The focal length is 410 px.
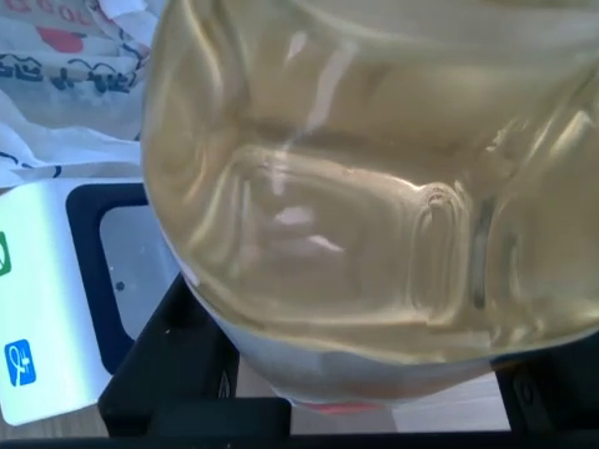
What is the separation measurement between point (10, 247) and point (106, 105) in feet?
0.41

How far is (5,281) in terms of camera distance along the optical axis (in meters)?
0.18

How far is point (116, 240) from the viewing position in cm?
19.1

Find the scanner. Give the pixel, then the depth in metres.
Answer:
[45,299], 0.168 metres

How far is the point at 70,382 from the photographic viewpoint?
16.1 cm

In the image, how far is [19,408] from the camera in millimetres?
173

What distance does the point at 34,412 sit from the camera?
171 mm

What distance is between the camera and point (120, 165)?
196 millimetres

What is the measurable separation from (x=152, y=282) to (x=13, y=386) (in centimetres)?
6.8

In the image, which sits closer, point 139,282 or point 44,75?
point 139,282

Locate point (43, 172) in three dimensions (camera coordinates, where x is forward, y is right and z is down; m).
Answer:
(0.178, -0.109, -0.022)

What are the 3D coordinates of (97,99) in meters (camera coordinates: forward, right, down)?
(0.265, -0.129, -0.081)

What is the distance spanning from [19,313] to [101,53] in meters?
0.19

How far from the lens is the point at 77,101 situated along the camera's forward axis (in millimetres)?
253

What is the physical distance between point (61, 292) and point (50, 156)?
0.196 ft

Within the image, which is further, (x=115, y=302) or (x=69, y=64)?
(x=69, y=64)

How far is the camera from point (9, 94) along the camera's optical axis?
0.715ft
